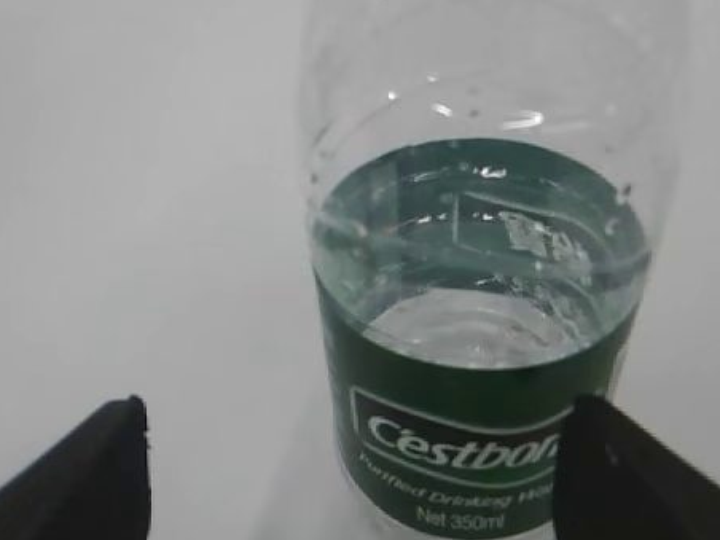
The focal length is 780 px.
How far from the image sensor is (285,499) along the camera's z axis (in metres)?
0.18

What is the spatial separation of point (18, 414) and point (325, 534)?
3.62 inches

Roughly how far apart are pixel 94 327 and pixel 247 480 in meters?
0.07

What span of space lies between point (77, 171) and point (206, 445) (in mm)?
139

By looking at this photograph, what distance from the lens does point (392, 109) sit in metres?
0.30

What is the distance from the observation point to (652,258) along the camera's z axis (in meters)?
0.23

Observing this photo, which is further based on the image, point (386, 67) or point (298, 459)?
point (386, 67)

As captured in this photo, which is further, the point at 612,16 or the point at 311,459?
the point at 612,16

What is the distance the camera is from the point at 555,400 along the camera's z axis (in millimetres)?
121

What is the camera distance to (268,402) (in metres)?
0.20

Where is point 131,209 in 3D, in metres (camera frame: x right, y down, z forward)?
(-0.079, -0.021, 0.270)

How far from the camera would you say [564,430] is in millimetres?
115

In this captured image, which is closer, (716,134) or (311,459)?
(311,459)

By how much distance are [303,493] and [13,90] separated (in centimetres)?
24.2

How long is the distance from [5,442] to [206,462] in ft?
0.18

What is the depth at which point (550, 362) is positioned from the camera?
0.12m

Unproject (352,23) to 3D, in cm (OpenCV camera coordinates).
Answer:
(-0.3, -11.1, 35.2)

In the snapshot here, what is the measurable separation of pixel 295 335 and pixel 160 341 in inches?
1.54

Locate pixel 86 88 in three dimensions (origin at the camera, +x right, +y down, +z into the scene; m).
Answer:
(-0.116, -0.077, 0.333)

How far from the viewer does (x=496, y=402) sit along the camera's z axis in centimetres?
11.9

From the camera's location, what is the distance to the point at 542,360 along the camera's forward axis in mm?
116
